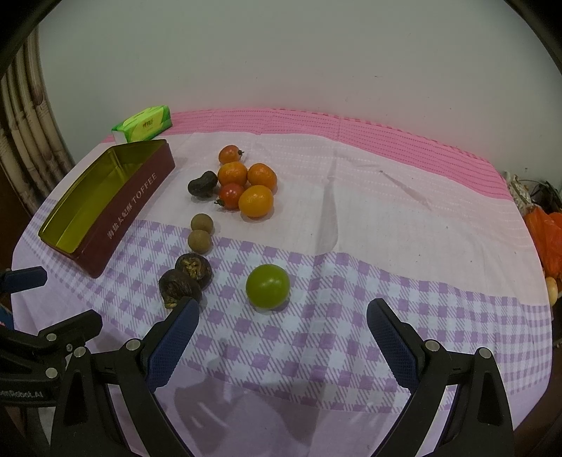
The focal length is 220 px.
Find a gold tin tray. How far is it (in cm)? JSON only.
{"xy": [127, 189], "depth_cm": 23.1}
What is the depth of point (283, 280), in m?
0.170
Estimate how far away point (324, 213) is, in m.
0.252
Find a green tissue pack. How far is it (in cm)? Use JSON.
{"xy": [143, 126], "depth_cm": 37.8}
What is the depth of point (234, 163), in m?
0.261
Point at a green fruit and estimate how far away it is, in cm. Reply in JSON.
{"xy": [268, 284], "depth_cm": 16.7}
